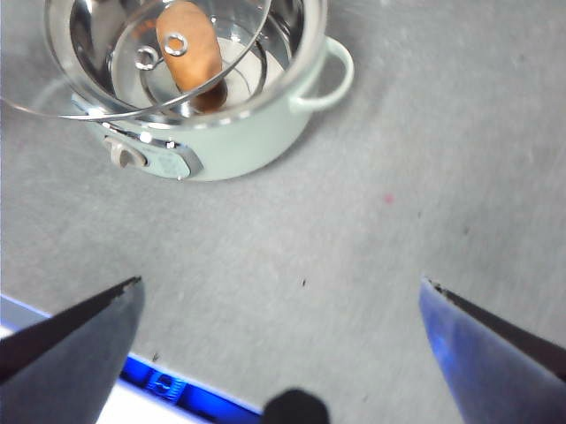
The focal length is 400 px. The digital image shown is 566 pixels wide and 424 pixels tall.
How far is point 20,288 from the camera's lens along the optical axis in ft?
1.32

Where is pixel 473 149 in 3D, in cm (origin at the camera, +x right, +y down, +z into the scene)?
(21.1, -7.0, 46.1)

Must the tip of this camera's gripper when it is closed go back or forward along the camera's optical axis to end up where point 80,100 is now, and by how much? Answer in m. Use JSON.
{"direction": "forward", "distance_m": 0.194}

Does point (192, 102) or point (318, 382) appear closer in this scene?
point (318, 382)

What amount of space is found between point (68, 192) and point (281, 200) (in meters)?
0.23

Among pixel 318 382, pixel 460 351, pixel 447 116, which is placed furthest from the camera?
pixel 447 116

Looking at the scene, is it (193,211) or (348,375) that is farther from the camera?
(193,211)

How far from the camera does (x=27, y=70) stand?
46.9 centimetres

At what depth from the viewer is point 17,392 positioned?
7.3 centimetres

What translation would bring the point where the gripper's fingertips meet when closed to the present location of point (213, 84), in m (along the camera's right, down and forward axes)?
(-0.069, -0.140, 0.227)

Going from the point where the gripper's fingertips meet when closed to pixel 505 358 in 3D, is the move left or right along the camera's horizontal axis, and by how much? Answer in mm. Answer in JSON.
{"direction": "right", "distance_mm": 49}

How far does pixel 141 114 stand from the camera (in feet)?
1.04

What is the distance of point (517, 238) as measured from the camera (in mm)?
434

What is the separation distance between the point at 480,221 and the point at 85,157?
440 mm

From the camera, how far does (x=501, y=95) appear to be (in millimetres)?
481

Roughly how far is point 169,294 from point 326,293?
16.1cm

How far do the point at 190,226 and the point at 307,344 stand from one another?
17.3cm

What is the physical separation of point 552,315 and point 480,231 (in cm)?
10.9

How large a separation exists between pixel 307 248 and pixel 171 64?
0.744ft

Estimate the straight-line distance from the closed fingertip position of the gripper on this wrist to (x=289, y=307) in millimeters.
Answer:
284

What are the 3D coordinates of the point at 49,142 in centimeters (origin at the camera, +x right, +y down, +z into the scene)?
(-26.8, -7.6, 44.5)

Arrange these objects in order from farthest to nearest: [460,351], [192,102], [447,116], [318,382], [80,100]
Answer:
[447,116] > [192,102] > [318,382] > [80,100] > [460,351]

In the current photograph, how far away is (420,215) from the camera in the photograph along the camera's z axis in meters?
0.44

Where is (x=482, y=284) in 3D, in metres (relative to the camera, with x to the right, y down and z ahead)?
(0.201, 0.078, 0.420)

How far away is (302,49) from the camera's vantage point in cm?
33.4

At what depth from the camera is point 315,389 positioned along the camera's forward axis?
38.8 cm
